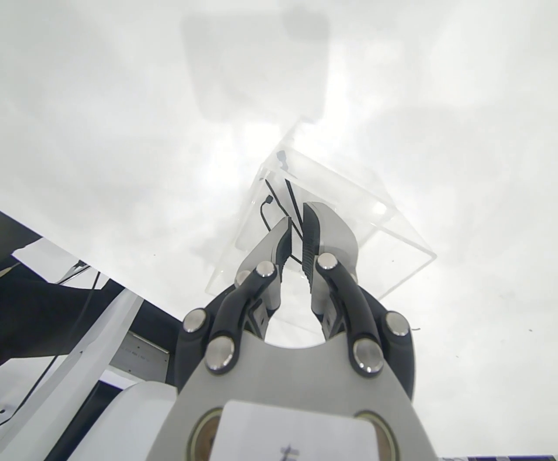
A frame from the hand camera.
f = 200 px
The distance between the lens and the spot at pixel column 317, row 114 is 0.101 metres.
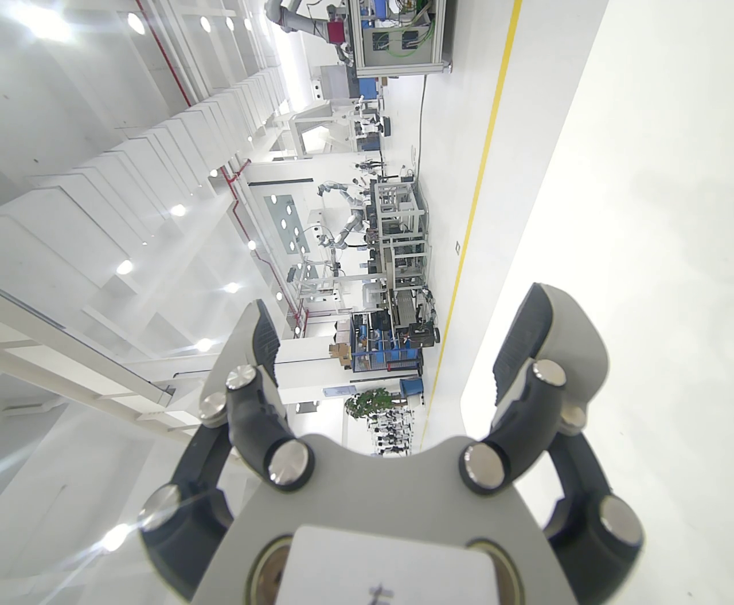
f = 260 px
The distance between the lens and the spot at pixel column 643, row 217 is 0.205 metres.
